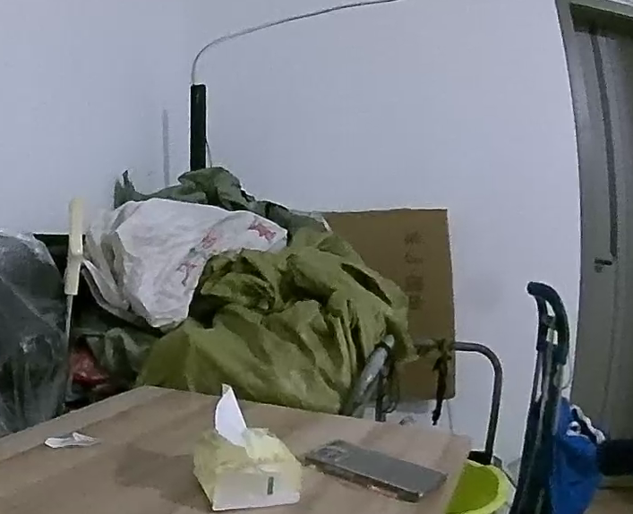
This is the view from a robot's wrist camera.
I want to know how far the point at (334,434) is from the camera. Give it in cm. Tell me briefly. The distance between the lens and the point at (334,434) is 74.3 cm.
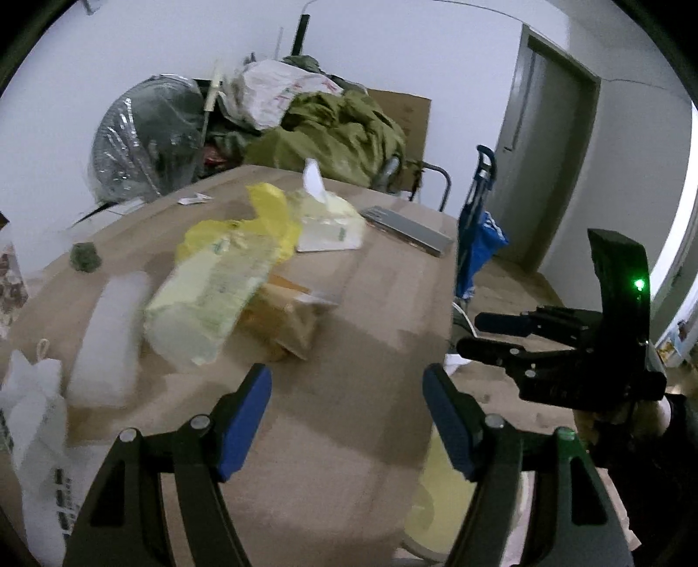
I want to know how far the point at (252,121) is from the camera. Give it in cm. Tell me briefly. The distance between the lens and the point at (252,121) is 66.6 cm.
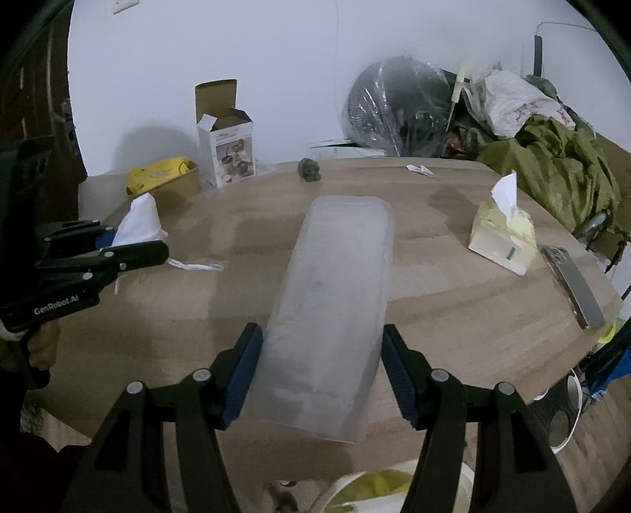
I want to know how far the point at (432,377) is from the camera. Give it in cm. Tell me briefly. The distance between the lens and the point at (432,377) is 7.1 cm.
